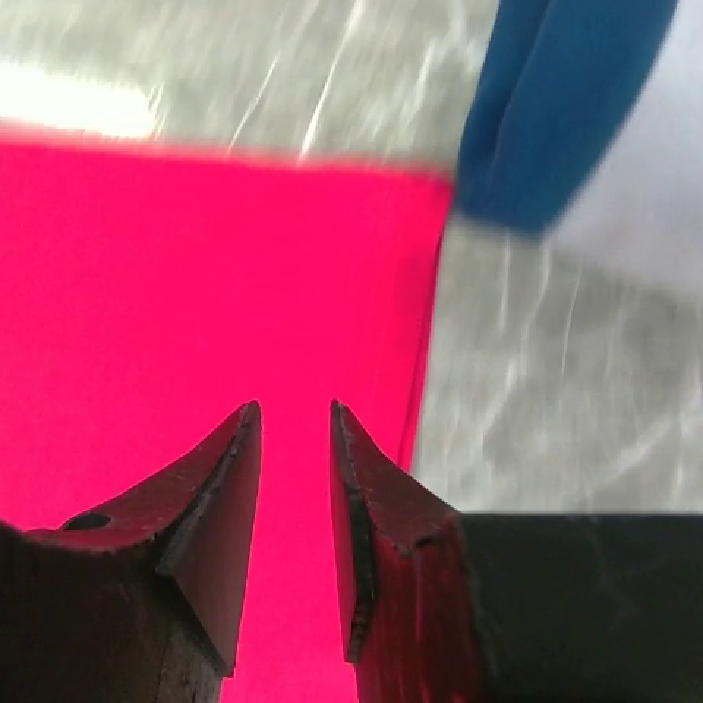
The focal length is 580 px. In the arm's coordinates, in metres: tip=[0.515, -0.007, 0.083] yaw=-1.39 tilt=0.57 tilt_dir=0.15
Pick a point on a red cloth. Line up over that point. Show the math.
Red cloth: at (56, 314)
Going straight down, the gripper lands at: (297, 345)
Error right in the image ≈ -0.087 m
Error up in the image ≈ 0.013 m
Image right, in the arm's axes = (cos(yaw), sin(yaw)) = (cos(-1.39), sin(-1.39)) = (0.180, -0.984)
Image up, in the arm's axes = (-sin(yaw), cos(yaw)) = (0.984, 0.180)
Move = error right · image right + error up · image up = -0.087 · (0.180, -0.984) + 0.013 · (0.984, 0.180) = (-0.003, 0.088) m
New position = tip + move = (0.515, -0.007) + (-0.003, 0.088) = (0.512, 0.081) m
Distance to move = √((-0.003)² + 0.088²) = 0.088 m
Lined up already (within 0.02 m)? 0.088 ≥ 0.02, so no
